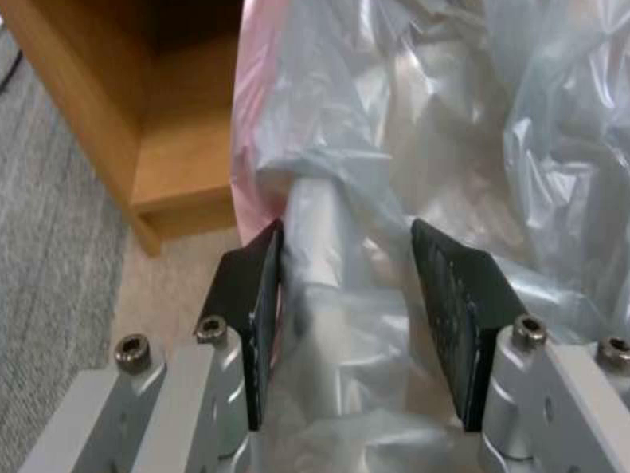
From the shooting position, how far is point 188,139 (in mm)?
424

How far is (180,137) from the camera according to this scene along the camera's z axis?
0.43 metres

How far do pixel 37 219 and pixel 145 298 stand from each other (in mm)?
195

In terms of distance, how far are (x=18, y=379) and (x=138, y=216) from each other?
0.18m

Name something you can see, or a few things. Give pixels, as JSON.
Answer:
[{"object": "bag", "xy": [424, 114]}]

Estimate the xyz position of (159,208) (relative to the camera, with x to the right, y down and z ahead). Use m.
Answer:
(-0.160, -0.022, 0.400)

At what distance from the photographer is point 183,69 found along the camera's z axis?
0.48 meters

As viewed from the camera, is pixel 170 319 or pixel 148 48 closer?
pixel 170 319

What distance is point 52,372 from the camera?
39.7 cm

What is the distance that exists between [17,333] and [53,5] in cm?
27.5

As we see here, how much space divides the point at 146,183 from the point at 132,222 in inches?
1.33

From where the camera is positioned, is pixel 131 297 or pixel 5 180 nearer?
pixel 131 297

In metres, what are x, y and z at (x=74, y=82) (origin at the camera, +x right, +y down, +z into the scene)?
(-0.198, -0.095, 0.318)

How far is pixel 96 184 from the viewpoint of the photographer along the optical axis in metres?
0.51

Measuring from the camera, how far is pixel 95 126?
0.34m

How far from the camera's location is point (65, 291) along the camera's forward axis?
43.9 cm

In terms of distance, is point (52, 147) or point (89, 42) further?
point (52, 147)

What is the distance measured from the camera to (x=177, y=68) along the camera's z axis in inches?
18.89
